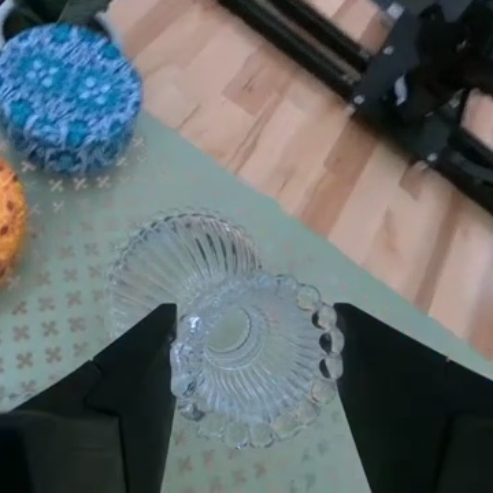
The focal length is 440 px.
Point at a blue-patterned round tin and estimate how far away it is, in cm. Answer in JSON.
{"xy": [66, 81], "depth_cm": 19.4}
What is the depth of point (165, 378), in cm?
8.5
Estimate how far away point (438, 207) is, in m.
0.522
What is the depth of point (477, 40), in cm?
39.9
